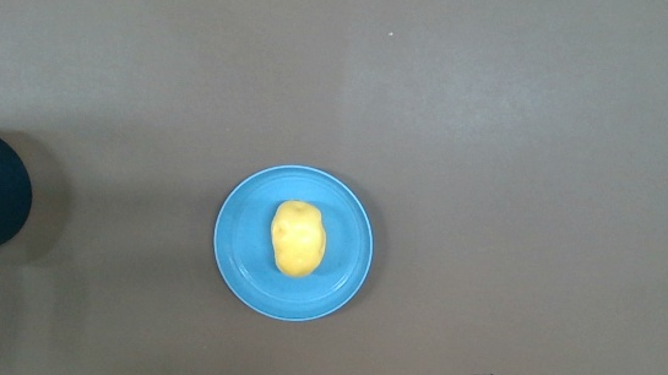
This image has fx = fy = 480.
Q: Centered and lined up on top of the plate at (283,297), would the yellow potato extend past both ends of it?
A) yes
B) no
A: B) no
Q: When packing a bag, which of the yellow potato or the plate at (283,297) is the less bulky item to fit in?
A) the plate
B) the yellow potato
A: B) the yellow potato
